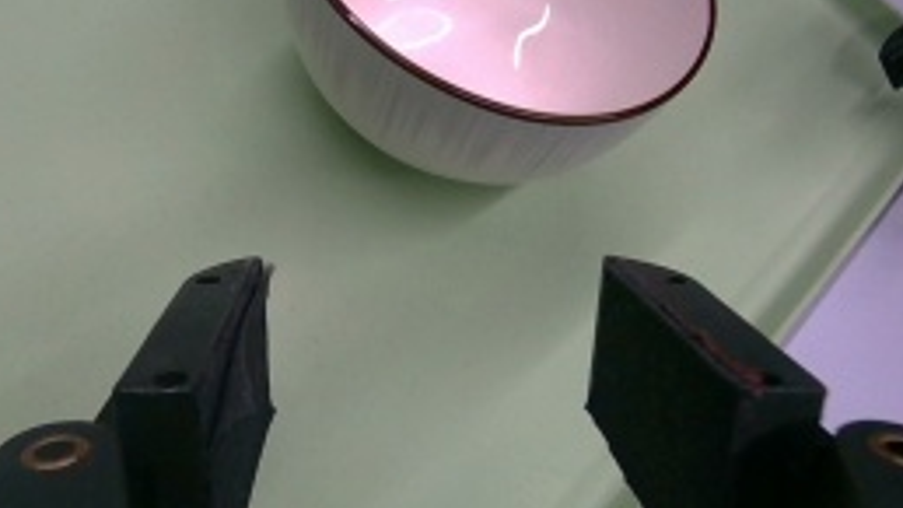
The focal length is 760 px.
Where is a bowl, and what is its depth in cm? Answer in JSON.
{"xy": [502, 12], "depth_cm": 24.2}
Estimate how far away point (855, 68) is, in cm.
30.8
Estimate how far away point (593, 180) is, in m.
0.252
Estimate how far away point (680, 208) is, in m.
0.256
